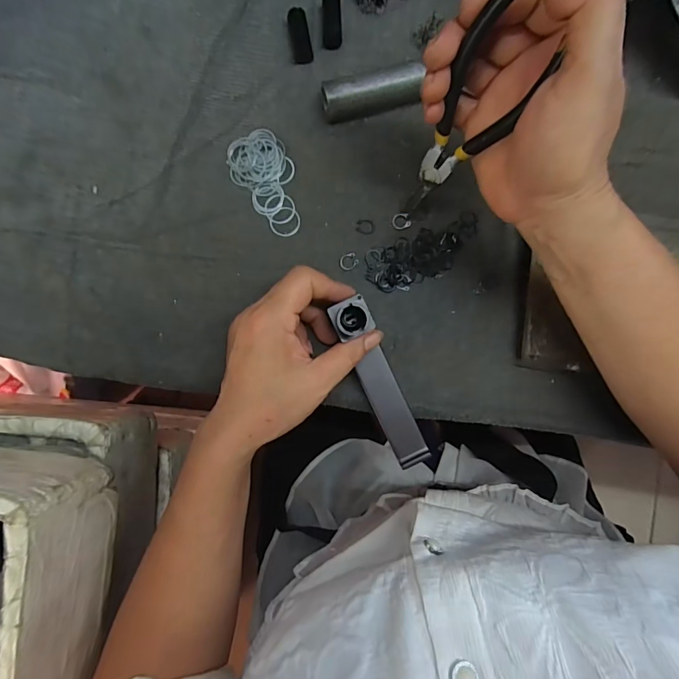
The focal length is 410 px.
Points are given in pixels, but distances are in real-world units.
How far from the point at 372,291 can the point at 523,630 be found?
0.218 meters

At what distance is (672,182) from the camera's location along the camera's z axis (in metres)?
0.316

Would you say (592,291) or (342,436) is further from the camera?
(342,436)

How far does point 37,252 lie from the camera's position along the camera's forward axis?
300 millimetres

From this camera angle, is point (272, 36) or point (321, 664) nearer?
point (321, 664)

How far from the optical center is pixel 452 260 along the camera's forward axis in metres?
0.309

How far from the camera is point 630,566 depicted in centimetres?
19.9

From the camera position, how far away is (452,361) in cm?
30.3

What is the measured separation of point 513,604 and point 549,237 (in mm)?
187

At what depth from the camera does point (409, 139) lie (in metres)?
0.311

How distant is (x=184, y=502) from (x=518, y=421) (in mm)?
237

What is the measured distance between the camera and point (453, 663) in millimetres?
185

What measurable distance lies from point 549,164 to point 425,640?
23.1 centimetres

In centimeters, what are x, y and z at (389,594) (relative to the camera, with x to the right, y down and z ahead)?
(2.7, 13.6, 21.5)

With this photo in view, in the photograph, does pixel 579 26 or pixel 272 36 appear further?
pixel 272 36

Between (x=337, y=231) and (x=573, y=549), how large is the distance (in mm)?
252

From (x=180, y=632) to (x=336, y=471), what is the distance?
0.697ft

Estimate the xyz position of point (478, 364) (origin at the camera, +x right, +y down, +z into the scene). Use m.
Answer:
(0.104, 0.019, 0.301)

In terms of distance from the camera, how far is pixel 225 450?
248mm

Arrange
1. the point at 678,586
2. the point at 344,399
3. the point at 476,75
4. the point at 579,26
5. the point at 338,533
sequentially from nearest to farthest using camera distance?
1. the point at 579,26
2. the point at 678,586
3. the point at 476,75
4. the point at 344,399
5. the point at 338,533

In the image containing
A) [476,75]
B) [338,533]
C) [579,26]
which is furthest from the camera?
[338,533]

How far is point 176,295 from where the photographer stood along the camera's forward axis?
0.305 metres

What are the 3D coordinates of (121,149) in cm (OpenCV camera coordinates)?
(-16.5, -14.5, 31.3)
